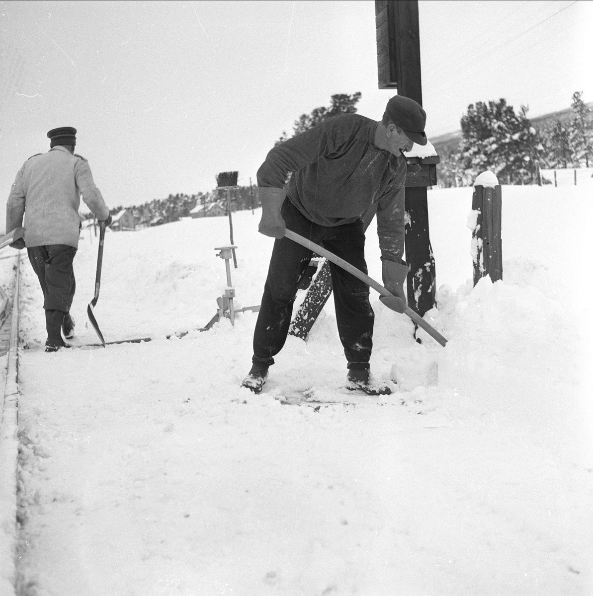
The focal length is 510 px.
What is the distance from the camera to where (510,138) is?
2124 inches

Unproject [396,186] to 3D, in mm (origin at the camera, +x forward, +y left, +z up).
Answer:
(2898, -570, 634)

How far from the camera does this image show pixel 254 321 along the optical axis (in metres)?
4.87

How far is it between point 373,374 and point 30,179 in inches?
122

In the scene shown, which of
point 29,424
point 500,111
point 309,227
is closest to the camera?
point 29,424

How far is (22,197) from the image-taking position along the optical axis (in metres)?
4.12

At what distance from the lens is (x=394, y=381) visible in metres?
3.18

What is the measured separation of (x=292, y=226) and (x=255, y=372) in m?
0.90

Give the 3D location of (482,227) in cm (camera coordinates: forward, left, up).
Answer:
(344, -125, 48)

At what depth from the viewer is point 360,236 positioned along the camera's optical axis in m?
3.10

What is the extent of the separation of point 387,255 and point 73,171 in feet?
8.90

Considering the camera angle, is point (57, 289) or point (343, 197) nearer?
point (343, 197)

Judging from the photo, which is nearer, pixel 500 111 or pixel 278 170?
pixel 278 170

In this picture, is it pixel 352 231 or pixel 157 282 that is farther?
pixel 157 282

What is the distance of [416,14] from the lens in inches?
139

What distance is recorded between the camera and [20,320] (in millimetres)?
5902

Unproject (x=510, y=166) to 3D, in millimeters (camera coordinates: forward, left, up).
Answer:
(53406, -22427, 13816)

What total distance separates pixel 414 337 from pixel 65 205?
299 cm

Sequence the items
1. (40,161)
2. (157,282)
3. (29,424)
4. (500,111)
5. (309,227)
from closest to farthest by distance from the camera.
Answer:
1. (29,424)
2. (309,227)
3. (40,161)
4. (157,282)
5. (500,111)

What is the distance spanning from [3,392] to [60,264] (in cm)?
172

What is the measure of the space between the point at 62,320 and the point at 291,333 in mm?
1982

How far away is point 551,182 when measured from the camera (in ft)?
147

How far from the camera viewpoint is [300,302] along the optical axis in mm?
4090
